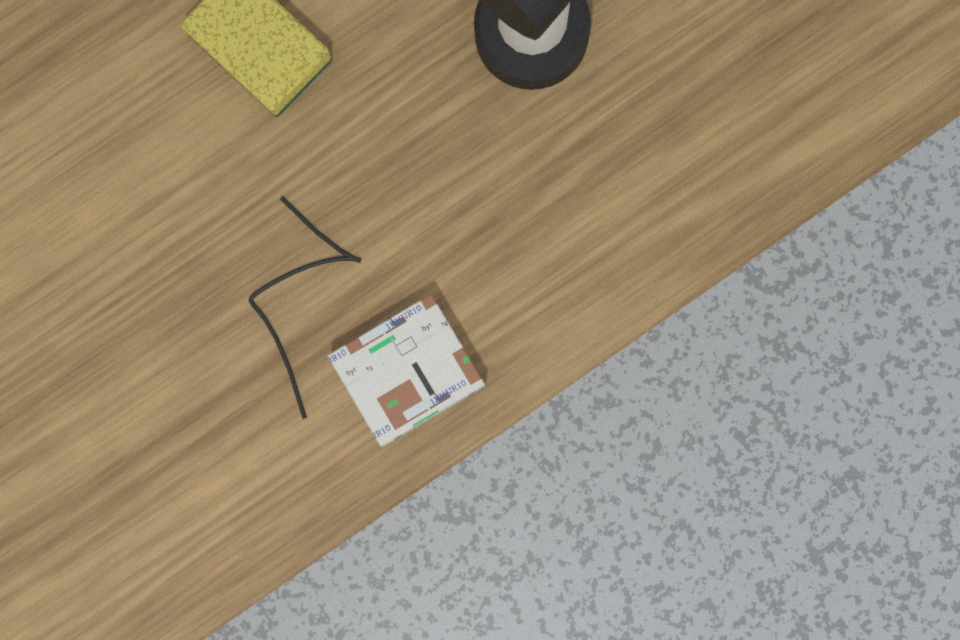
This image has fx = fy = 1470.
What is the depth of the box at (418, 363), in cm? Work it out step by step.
True span ~ 8.2 cm
Opposite edges: (354, 401), (458, 340)
Apparent span = sqrt((458 - 354)**2 + (401 - 340)**2) = 121 px
Depth = focal length * true span / apparent span = 1470 * 8.2 / 121 = 99.6 cm
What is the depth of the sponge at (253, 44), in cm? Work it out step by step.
True span ~ 6.1 cm
Opposite edges: (227, 72), (286, 10)
Apparent span = sqrt((286 - 227)**2 + (72 - 10)**2) = 86 px
Depth = focal length * true span / apparent span = 1470 * 6.1 / 86 = 104.3 cm
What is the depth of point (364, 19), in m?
1.058
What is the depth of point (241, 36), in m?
1.033
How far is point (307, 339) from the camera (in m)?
1.038
